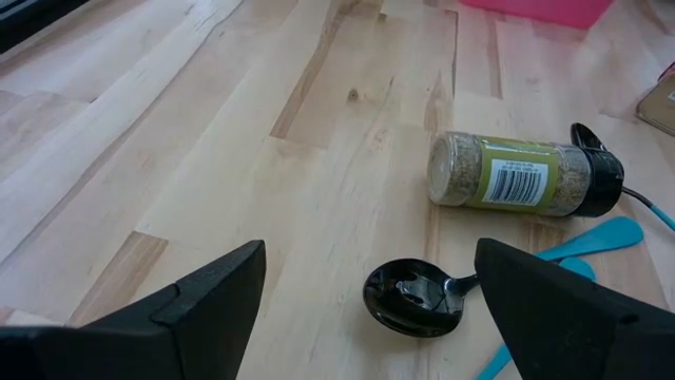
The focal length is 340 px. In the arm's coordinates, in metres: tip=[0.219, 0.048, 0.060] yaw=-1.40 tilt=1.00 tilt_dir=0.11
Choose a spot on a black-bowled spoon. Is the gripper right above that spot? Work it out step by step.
Black-bowled spoon: pixel (415, 298)
Going straight down, the gripper lands at: (347, 324)
Error right in the picture ≈ 0.028 m
Error up in the picture ≈ 0.005 m
Picture right, in the arm's axes = (cos(yaw), sin(yaw)) = (cos(-1.40), sin(-1.40)) = (0.170, -0.985)
Picture up, in the arm's axes = (-sin(yaw), cos(yaw)) = (0.985, 0.170)
Move = error right × picture right + error up × picture up = 0.028 × (0.170, -0.985) + 0.005 × (0.985, 0.170) = (0.010, -0.027) m
Target = tip + move = (0.219, 0.048) + (0.010, -0.027) = (0.229, 0.021) m
Distance to move = √(0.010² + (-0.027)²) = 0.029 m
Lined up (within 0.02 m)? 0.029 ≥ 0.02, so no
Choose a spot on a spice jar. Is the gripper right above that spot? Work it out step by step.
Spice jar: pixel (523, 173)
Going straight down, the gripper lands at: (347, 324)
Error right in the picture ≈ 0.096 m
Error up in the picture ≈ 0.074 m
Picture right, in the arm's axes = (cos(yaw), sin(yaw)) = (cos(-1.40), sin(-1.40)) = (0.170, -0.985)
Picture up, in the arm's axes = (-sin(yaw), cos(yaw)) = (0.985, 0.170)
Move = error right × picture right + error up × picture up = 0.096 × (0.170, -0.985) + 0.074 × (0.985, 0.170) = (0.089, -0.082) m
Target = tip + move = (0.219, 0.048) + (0.089, -0.082) = (0.308, -0.034) m
Distance to move = √(0.089² + (-0.082)²) = 0.121 m
Lined up (within 0.02 m)? 0.121 ≥ 0.02, so no
